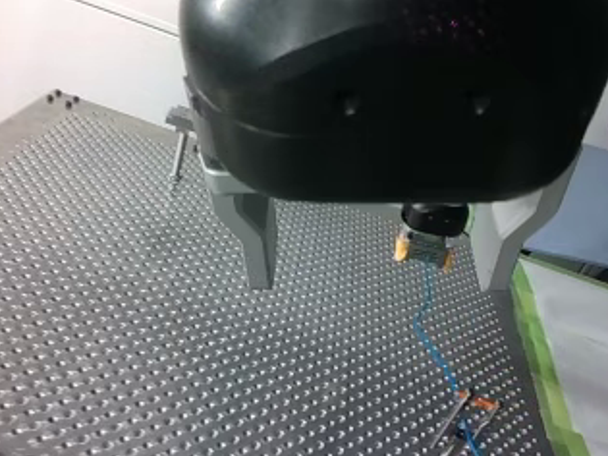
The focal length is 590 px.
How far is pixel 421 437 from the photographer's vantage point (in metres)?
0.601

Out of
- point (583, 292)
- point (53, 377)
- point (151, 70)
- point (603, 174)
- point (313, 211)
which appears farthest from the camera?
point (151, 70)

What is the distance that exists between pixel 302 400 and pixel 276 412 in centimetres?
3.3

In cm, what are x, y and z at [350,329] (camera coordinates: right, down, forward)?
(5.7, 12.5, 71.7)

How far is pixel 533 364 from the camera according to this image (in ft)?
2.546

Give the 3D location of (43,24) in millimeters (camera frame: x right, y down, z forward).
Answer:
(-604, -473, 1418)

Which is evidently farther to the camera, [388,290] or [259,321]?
[388,290]

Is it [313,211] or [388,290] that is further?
[313,211]

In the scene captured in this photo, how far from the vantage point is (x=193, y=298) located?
2.224 feet

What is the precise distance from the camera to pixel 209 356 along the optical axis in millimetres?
609

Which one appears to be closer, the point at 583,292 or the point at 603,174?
the point at 583,292

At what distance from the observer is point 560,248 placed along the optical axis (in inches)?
42.70

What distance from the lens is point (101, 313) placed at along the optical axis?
61.5 cm

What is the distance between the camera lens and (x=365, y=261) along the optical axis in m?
0.866

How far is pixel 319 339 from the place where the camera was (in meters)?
0.685

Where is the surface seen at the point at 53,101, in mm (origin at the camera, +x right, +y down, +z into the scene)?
(-405, -204, 984)

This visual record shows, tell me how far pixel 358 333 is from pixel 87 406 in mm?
324

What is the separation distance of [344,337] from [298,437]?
0.172 metres

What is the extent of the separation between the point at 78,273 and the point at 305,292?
10.61 inches

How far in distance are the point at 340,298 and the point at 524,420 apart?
266 millimetres

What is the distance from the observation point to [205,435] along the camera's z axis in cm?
52.6

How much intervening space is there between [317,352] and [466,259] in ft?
1.341

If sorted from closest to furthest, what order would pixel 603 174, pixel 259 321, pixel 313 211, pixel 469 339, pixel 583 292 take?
pixel 259 321
pixel 469 339
pixel 313 211
pixel 583 292
pixel 603 174
